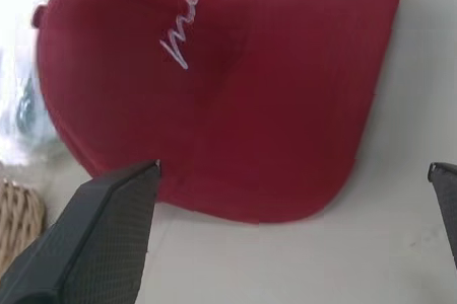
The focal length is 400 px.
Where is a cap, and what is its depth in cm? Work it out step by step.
Pixel: (237, 81)
Edges: (37, 60), (369, 105)
Span in pixels = sqrt((369 - 37)^2 + (105 - 60)^2) = 335 px
Real span ≈ 17.2 cm
Depth = focal length * real span / span in pixels = 400 * 17.2 / 335 = 20.5 cm
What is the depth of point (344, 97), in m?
0.193
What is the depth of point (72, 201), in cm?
7.0
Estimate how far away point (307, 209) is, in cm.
19.1
